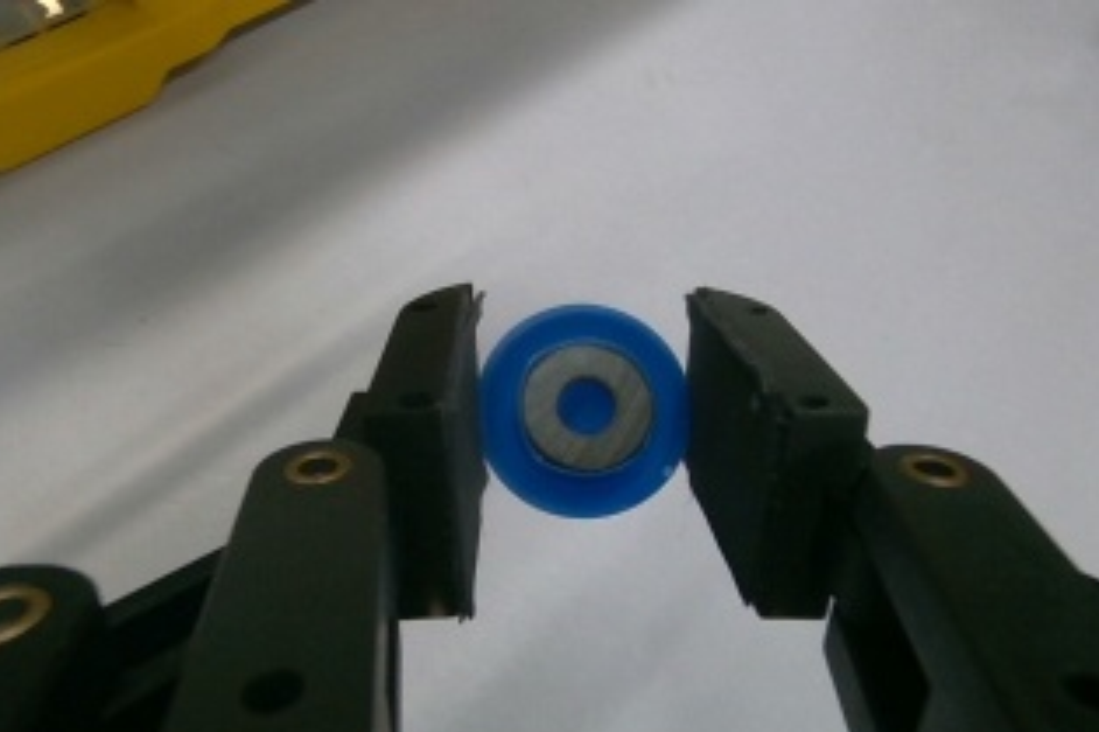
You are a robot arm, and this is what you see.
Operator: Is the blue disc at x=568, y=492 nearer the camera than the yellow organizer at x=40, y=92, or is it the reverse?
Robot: The blue disc
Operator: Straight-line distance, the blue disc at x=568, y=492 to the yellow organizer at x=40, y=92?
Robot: 20.9 cm
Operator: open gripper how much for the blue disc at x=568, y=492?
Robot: 2.6 cm
